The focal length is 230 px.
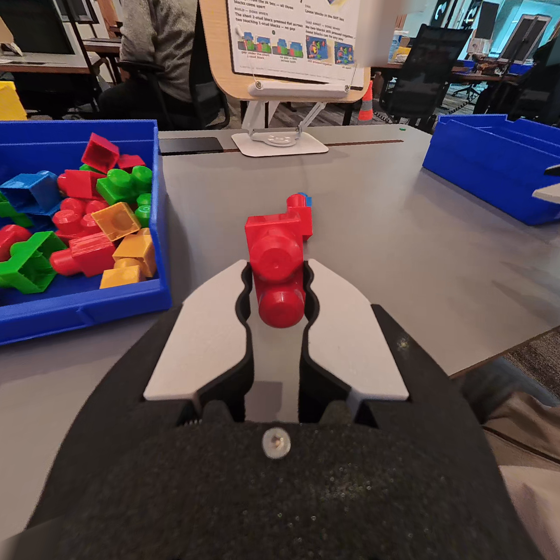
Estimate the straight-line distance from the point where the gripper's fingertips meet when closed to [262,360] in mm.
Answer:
108

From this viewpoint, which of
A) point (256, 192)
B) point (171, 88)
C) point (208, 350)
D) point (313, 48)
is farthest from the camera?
point (171, 88)

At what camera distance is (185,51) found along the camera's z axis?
3.989ft

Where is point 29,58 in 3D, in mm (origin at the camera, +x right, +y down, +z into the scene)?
(-1785, -1579, 1673)

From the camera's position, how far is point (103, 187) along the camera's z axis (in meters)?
0.28

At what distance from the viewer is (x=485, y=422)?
11.47 inches

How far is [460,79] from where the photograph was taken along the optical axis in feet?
8.65

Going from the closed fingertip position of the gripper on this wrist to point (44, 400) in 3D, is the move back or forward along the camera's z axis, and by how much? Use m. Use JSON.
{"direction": "forward", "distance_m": 0.035}

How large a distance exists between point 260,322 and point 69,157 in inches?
14.51

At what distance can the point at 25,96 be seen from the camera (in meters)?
1.78

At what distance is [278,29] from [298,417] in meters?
0.62

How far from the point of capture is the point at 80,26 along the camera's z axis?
2557 mm

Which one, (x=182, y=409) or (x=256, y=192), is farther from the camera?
(x=256, y=192)

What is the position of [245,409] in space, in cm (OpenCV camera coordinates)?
(-2.7, 10.1, 18.4)

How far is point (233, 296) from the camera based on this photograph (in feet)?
0.32

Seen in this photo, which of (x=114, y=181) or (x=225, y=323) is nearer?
(x=225, y=323)

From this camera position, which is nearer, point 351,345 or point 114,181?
point 351,345

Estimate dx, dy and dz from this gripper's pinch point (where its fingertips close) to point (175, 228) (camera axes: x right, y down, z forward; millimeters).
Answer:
(-149, -64, 194)

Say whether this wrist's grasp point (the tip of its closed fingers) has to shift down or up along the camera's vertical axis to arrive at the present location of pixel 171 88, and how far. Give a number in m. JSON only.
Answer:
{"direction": "up", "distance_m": 1.066}

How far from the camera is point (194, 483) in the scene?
0.143ft

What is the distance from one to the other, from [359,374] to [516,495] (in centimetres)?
22.9

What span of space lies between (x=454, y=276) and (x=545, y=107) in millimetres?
2372

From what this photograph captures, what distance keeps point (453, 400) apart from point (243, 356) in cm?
5.8

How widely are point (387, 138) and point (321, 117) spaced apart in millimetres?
3772

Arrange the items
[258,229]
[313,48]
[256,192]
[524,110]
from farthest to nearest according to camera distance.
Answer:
[524,110] > [313,48] > [256,192] > [258,229]

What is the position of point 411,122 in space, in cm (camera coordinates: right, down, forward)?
(172.2, -207.0, 307.9)

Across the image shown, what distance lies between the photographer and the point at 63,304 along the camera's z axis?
0.18 meters
